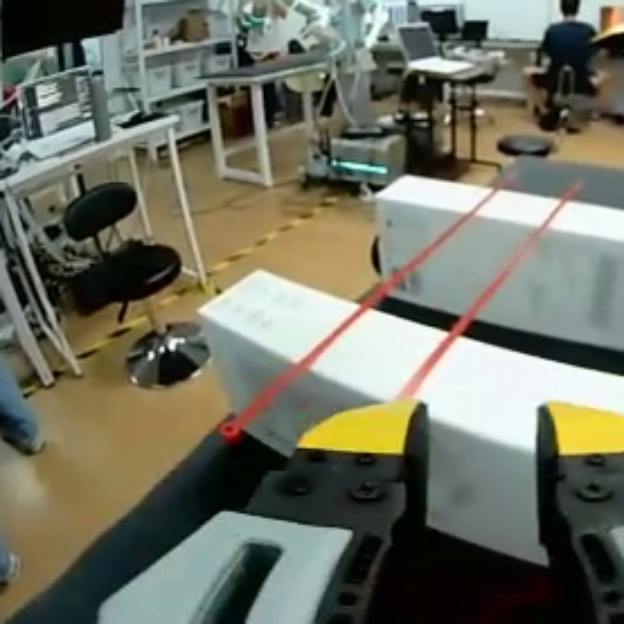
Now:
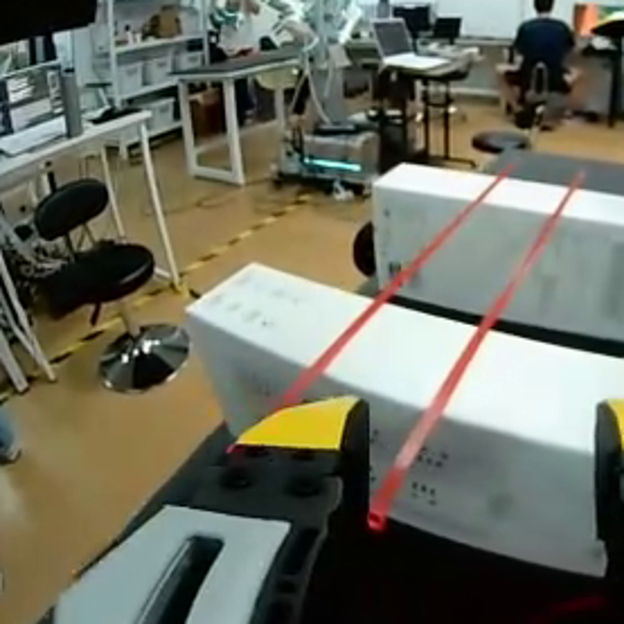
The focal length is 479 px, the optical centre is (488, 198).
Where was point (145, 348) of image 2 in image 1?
[171, 345]
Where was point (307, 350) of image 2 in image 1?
[299, 348]
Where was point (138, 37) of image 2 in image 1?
[166, 41]
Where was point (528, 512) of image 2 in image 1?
[484, 501]
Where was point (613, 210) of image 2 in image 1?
[600, 222]
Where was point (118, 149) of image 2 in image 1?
[147, 151]
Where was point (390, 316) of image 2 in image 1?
[373, 321]
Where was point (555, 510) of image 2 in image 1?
[506, 504]
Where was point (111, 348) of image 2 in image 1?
[138, 344]
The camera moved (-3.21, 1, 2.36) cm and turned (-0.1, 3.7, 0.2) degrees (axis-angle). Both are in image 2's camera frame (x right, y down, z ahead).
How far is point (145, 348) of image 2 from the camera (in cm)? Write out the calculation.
Match in image 1: (171, 345)
Lens distortion: too large to triangulate
Depth ≈ 127.4 cm
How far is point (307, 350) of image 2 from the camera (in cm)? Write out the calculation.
Match in image 1: (299, 348)
Lens distortion: too large to triangulate
Depth ≈ 20.2 cm
